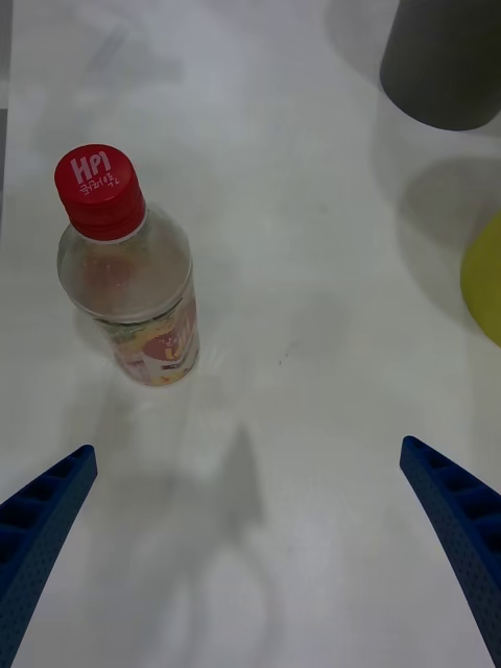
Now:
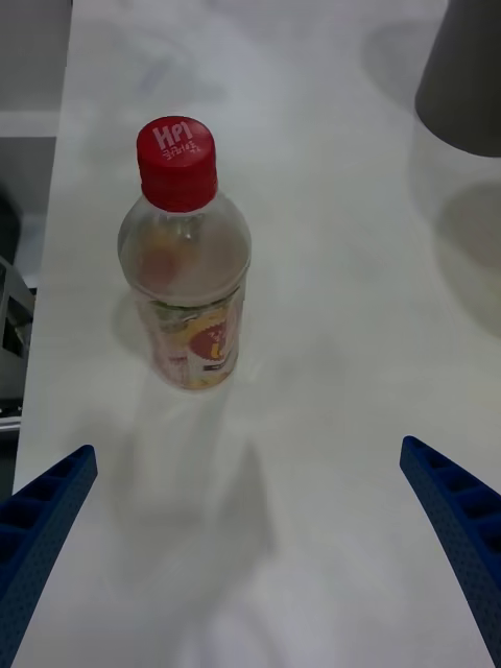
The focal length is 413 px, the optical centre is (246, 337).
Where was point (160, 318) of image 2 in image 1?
[107, 332]
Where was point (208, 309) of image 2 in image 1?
[151, 323]
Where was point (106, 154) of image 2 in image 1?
[61, 144]
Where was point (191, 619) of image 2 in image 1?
[162, 601]
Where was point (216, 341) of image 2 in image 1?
[168, 346]
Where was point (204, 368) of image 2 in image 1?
[162, 368]
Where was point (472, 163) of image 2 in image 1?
[436, 137]
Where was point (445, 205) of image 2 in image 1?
[407, 183]
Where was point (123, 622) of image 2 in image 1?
[99, 608]
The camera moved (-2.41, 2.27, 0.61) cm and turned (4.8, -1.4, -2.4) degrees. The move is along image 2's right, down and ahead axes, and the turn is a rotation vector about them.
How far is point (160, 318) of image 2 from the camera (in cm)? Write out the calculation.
Match in image 1: (107, 332)
Lens distortion: small
Without the rotation = (107, 332) rotated by (-4.8, 1.4, 2.4) degrees = (118, 361)
Parallax in y = 361 - 318 = 43 px
Pixels from centre = 361 - 337 = 24 px
Depth = (focal length * move down - pixels from centre * move ahead) / parallax = (413 * 2.27 - 24 * 0.61) / 43 = (937.51 - 14.64) / 43 = 922.87 / 43 = 21.5 cm
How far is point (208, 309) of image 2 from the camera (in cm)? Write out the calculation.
Match in image 1: (151, 323)
Lens distortion: small
Without the rotation = (151, 323) rotated by (-4.8, 1.4, 2.4) degrees = (161, 354)
Parallax in x = 161 - 208 = -47 px
Pixels from centre = 161 - 246 = -85 px
Depth = (focal length * move right - pixels from centre * move ahead) / parallax = (413 * (-2.41) - (-85) * 0.61) / (-47) = (-995.33 - (-51.85)) / (-47) = -943.48 / (-47) = 20.1 cm
